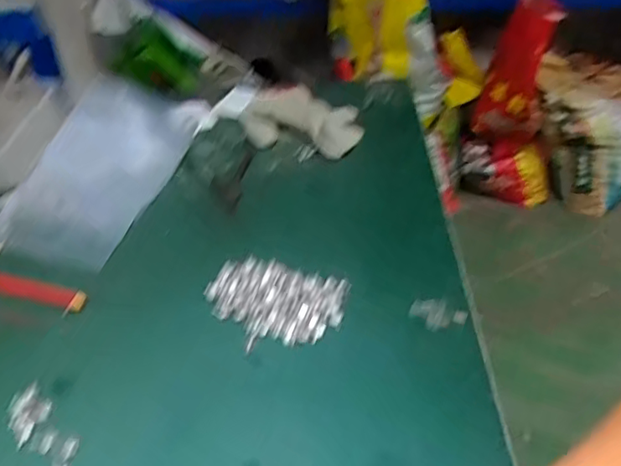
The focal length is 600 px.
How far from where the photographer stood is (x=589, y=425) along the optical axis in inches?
51.39

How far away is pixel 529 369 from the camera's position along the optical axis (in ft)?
4.485

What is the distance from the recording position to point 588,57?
2159 millimetres

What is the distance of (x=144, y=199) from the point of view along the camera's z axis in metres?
0.668

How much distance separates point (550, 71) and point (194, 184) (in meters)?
1.876

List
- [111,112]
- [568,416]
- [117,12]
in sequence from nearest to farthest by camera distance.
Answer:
[111,112], [568,416], [117,12]

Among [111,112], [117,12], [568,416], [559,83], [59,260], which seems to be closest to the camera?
[59,260]

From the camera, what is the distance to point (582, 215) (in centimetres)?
190.3

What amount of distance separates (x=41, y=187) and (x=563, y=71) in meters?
2.055

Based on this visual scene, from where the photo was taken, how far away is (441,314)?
51.4 centimetres

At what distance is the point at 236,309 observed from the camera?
1.710 ft

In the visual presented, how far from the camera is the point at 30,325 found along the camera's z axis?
1.751 feet

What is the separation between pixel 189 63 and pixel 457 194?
892mm

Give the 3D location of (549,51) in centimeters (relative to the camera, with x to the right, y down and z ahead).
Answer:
(79.9, -60.7, 201.3)

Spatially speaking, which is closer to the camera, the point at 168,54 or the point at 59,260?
the point at 59,260

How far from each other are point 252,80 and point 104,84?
3.757 feet

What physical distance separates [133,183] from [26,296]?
176 millimetres

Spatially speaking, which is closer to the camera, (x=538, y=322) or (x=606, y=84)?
(x=538, y=322)

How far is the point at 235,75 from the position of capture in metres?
1.761

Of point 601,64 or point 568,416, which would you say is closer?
point 568,416

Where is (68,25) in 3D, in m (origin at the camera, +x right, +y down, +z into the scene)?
(-0.309, -0.264, 0.765)

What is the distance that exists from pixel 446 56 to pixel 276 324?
173.0cm

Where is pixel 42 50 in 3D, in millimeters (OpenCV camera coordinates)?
(-343, -233, 767)
